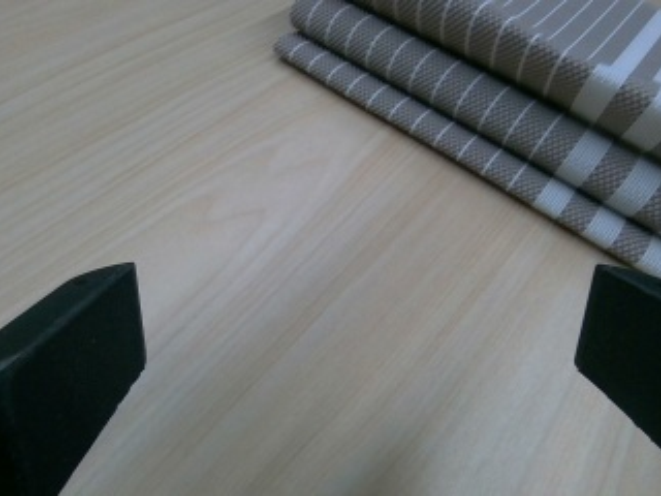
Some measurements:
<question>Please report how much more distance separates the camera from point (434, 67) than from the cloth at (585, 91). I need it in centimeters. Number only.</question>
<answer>3.3</answer>
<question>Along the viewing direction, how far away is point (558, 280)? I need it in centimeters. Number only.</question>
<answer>18.1</answer>
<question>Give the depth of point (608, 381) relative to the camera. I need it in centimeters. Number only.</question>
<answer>8.3</answer>
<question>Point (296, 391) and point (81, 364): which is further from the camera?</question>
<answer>point (296, 391)</answer>
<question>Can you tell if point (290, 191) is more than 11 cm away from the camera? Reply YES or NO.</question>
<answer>YES</answer>
